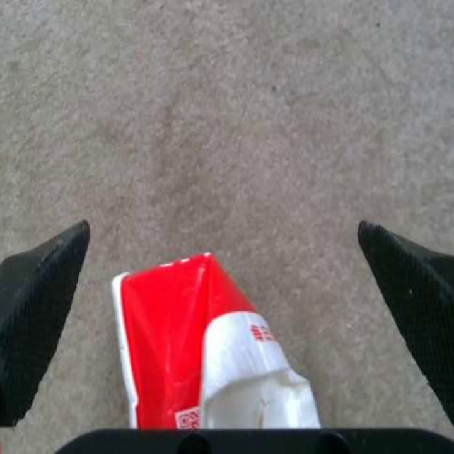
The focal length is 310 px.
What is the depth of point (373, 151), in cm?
21.7
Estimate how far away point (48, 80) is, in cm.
24.8
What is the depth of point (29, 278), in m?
0.083
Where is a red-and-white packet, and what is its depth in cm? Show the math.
Location: (173, 355)
Edge pixels: (121, 358), (275, 338)
Span in pixels = sqrt((275 - 121)^2 + (358 - 338)^2) = 155 px
Actual span: about 8.2 cm
Depth = focal length * actual span / span in pixels = 310 * 8.2 / 155 = 16.4 cm
